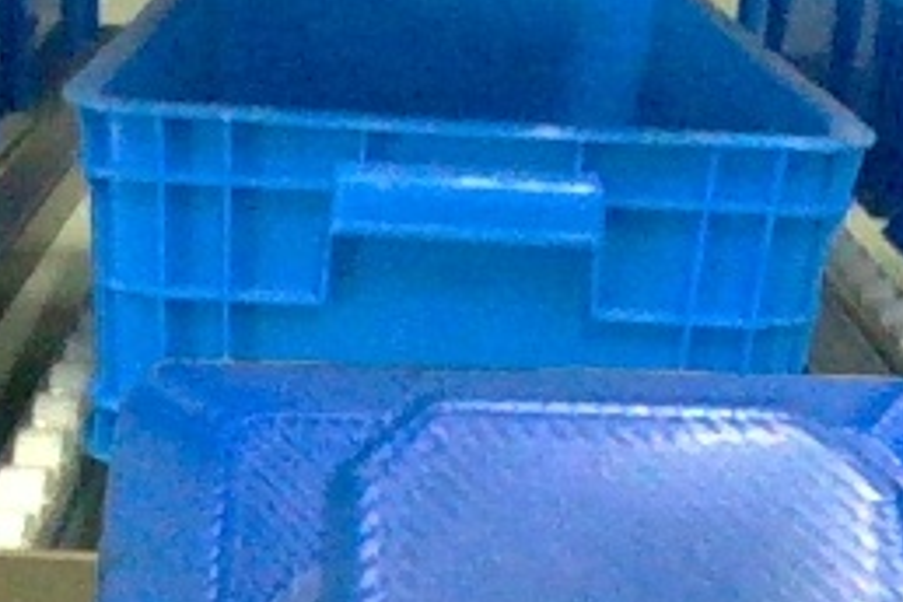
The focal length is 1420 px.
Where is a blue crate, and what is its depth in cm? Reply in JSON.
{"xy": [404, 162], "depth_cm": 54.2}
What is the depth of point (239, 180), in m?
0.546
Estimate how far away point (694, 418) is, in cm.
6.8
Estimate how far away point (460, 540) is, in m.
0.064
